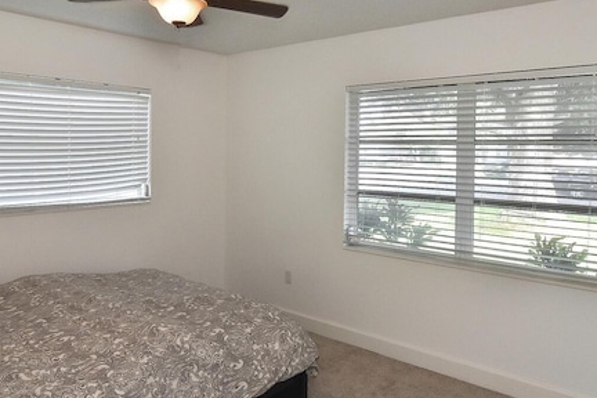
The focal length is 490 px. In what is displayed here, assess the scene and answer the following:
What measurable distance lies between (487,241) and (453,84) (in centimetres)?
107

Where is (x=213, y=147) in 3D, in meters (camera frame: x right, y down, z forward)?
(-0.81, -0.50, 4.78)

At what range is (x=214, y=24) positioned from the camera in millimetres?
3566

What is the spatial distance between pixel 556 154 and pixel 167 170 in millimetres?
3119

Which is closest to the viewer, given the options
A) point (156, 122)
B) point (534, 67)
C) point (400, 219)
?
point (534, 67)

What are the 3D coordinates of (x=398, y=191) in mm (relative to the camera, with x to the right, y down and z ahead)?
(747, -58, 3637)

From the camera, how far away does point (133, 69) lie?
162 inches

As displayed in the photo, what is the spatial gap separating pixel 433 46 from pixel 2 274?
11.1 ft

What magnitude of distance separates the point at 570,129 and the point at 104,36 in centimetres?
342

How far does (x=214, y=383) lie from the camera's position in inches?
94.2

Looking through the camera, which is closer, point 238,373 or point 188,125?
point 238,373

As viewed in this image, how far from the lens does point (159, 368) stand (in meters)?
2.25

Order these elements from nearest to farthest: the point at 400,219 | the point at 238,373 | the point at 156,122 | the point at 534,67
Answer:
the point at 238,373 < the point at 534,67 < the point at 400,219 < the point at 156,122

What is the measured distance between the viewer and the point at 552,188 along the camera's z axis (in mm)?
2884

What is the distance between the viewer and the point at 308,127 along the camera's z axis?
418 cm

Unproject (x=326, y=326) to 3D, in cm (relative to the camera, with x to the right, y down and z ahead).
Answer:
(24, 106, 411)

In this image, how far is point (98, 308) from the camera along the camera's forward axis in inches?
111

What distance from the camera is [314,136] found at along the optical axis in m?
4.14

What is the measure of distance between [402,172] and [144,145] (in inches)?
86.9

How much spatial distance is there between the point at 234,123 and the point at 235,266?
54.5 inches

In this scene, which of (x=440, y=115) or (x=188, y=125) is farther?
(x=188, y=125)

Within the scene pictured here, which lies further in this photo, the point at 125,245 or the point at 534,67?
the point at 125,245

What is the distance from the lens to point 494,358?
3.20 m
